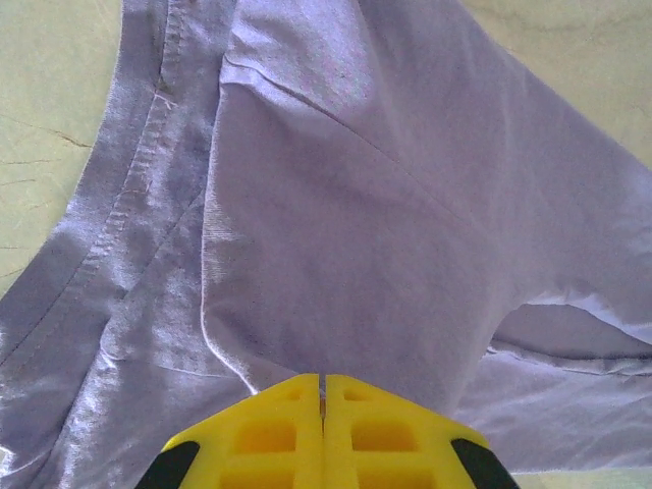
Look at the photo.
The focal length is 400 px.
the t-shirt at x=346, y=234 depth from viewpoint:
18.8 centimetres.
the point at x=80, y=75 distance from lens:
14.4 centimetres.
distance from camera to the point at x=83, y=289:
16.2 centimetres.
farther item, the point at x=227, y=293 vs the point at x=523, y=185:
The point at x=523, y=185.
